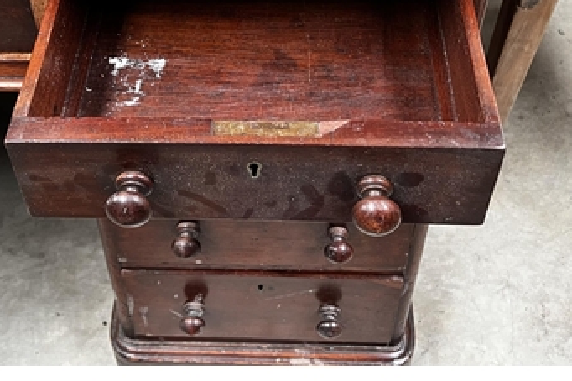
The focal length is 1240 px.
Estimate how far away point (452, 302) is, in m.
1.481
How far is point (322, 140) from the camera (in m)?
1.003
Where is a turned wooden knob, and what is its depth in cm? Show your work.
Position in the image: (376, 207)
Edges: (371, 175), (379, 234)
Apparent size = √((379 − 371)² + (234 − 175)²) = 60 px
True size ≈ 4.9 cm
Distance = focal length × true size / apparent size = 1240 × 4.9 / 60 = 101.3 cm
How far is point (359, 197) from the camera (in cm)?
103.4
